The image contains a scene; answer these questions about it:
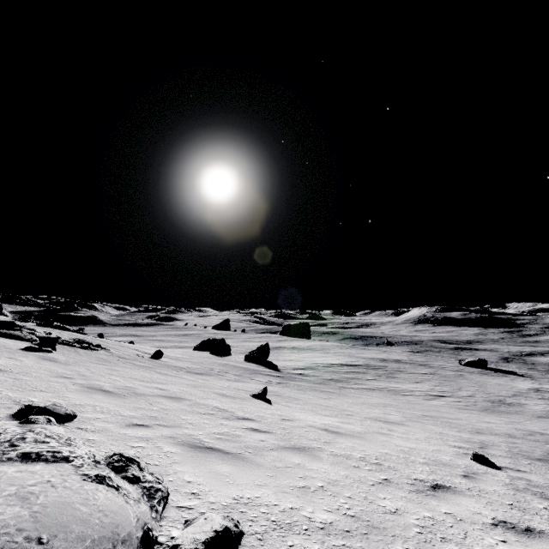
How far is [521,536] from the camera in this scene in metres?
3.04

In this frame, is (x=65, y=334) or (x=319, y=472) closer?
(x=319, y=472)

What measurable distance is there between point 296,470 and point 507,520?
263 centimetres

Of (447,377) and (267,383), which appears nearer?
(267,383)

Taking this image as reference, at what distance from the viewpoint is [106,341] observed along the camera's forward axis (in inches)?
846

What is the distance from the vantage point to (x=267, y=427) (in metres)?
6.22

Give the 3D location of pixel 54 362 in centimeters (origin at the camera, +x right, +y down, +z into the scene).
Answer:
(-721, 288, 899)

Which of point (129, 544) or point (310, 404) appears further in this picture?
point (310, 404)

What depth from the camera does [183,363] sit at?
1867 centimetres

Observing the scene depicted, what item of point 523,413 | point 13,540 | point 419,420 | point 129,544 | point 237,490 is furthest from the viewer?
point 523,413

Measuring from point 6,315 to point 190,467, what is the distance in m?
35.8

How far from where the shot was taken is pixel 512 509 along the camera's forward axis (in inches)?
149

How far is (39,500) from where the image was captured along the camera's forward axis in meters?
1.52

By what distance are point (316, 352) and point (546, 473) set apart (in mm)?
36564

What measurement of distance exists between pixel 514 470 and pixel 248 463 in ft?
21.4

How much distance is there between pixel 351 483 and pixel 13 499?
3.71 metres

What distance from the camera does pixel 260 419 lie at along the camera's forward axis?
7070mm

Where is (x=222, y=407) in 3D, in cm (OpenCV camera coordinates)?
(-145, 371, 768)

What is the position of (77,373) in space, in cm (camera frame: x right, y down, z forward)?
(-575, 289, 802)

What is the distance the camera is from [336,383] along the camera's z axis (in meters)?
20.6

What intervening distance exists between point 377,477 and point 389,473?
46 cm

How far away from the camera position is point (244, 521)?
2.31 metres

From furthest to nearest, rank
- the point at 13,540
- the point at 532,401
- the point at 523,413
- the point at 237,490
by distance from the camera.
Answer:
the point at 532,401, the point at 523,413, the point at 237,490, the point at 13,540
